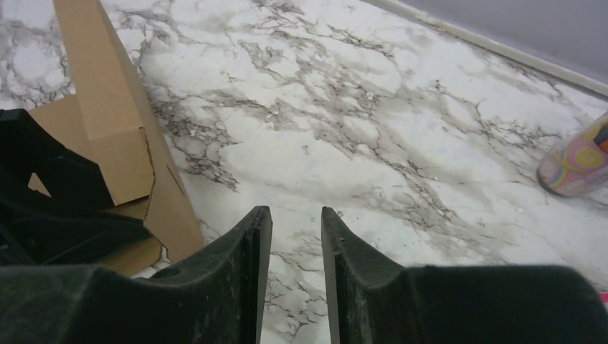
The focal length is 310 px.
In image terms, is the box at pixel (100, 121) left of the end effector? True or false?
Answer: true
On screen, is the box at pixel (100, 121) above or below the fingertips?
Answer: In the 2D image, the box at pixel (100, 121) is above the fingertips.
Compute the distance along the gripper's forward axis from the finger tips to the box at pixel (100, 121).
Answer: 2.4 inches in the pointing direction.
